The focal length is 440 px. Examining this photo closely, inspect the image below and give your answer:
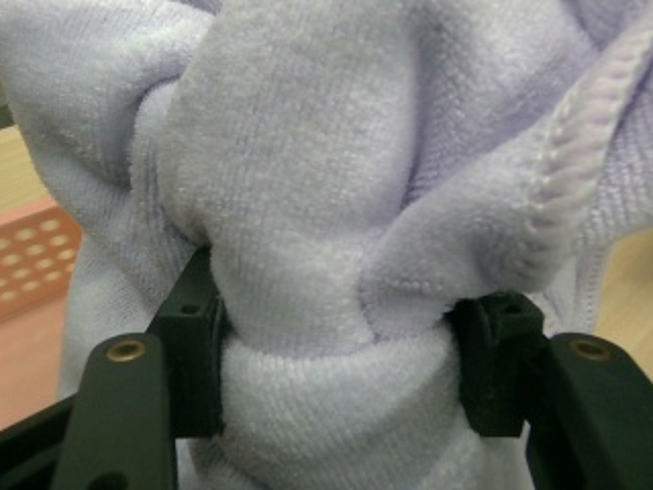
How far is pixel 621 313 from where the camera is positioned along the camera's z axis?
1.273ft

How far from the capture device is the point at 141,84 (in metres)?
0.083

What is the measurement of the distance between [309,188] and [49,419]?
2.02 inches

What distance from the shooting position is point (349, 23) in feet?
0.201

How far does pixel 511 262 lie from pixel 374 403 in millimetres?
32

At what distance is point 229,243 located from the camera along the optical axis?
7.3cm

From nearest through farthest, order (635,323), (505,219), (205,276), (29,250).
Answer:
(505,219) < (205,276) < (29,250) < (635,323)

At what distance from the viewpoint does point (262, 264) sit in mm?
72

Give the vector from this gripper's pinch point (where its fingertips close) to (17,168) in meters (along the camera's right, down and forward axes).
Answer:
(-0.281, -0.077, 0.264)

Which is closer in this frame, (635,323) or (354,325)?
(354,325)

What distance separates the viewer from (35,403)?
0.271 m

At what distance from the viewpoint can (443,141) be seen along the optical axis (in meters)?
0.068

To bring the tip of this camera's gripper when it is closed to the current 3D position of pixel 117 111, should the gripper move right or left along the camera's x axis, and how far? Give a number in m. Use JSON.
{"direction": "left", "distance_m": 0.041}

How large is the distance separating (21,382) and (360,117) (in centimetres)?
31.6

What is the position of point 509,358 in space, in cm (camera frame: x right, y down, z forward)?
(3.0, 1.9, 7.5)

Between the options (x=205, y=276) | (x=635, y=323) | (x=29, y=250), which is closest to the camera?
(x=205, y=276)

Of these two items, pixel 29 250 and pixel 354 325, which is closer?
pixel 354 325

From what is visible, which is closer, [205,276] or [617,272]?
[205,276]

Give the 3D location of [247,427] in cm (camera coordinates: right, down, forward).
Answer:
(-1.4, 3.2, 7.5)

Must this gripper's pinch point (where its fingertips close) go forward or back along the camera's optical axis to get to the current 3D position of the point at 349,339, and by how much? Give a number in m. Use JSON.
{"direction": "back", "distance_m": 0.039}

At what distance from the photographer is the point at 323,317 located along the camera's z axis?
73mm

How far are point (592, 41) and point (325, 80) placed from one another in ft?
0.123

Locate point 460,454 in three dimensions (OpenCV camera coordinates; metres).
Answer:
(0.025, 0.039, 0.084)

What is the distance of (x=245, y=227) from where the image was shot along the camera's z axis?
7.1 centimetres

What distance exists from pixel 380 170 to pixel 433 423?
47 millimetres

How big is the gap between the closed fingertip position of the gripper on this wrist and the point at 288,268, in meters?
0.044

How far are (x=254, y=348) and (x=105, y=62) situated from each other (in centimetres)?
6.1
